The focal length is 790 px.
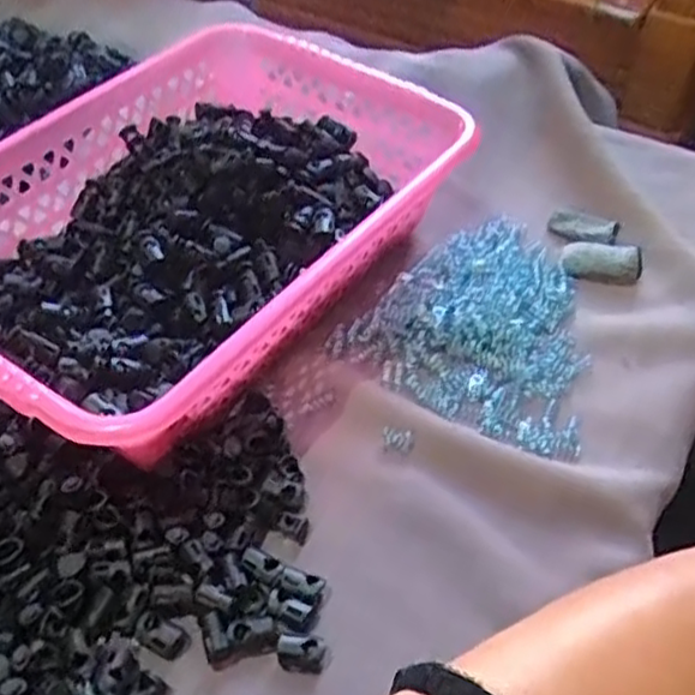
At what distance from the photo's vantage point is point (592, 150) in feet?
1.985

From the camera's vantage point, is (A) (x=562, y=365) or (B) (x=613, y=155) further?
(B) (x=613, y=155)

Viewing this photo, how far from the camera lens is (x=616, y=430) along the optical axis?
1.389 ft

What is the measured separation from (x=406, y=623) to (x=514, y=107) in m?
0.419

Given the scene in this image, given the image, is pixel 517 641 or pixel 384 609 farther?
pixel 384 609

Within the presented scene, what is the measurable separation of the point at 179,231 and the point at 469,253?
0.590 ft

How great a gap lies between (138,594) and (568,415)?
23.5 cm

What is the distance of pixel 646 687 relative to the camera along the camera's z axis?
26.6 cm

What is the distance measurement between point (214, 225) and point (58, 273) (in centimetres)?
9.4

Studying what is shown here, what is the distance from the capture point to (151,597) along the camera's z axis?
350 mm

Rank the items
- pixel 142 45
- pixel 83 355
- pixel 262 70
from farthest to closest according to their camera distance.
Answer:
1. pixel 142 45
2. pixel 262 70
3. pixel 83 355

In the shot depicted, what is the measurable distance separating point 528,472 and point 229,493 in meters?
0.149

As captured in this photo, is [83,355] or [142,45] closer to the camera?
[83,355]

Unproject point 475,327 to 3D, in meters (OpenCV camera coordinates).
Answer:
(0.074, -0.012, 0.455)

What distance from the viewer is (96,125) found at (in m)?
0.498

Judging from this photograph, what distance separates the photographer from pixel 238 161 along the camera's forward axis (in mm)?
488

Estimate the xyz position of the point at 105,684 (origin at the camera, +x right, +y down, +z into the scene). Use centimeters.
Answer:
(-9.8, 13.7, 32.1)

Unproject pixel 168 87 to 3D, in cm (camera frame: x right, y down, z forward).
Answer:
(-11.9, -17.4, 53.4)

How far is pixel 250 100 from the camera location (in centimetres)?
57.9

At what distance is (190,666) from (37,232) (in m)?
0.278

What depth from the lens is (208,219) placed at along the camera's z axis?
485 mm

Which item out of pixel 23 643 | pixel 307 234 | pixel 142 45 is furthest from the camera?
pixel 142 45

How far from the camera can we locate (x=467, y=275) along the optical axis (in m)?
0.490
